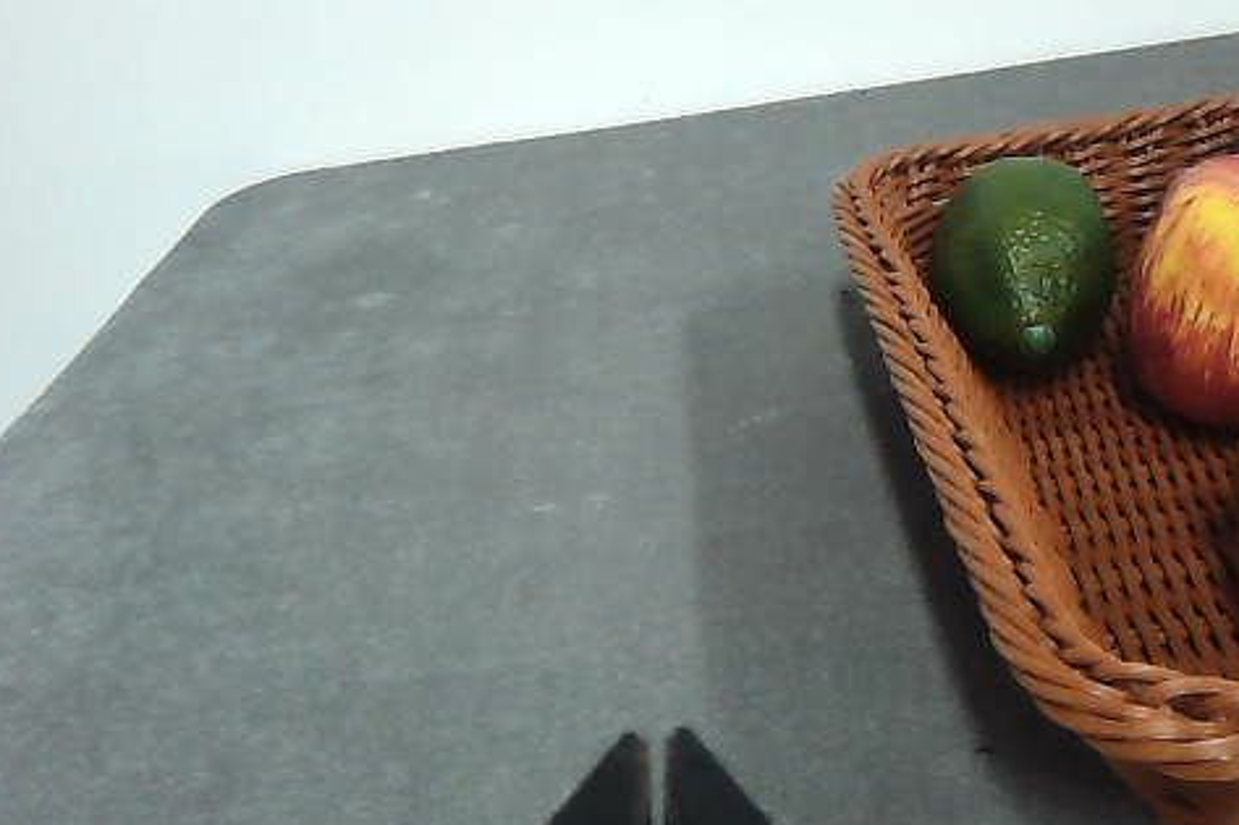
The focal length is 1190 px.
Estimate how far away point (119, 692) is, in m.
0.328
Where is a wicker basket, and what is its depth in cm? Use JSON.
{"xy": [1085, 498], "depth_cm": 32.4}
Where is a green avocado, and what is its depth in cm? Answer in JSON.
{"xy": [1020, 250], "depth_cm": 35.2}
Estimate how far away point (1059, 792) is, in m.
0.255
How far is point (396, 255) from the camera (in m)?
0.578
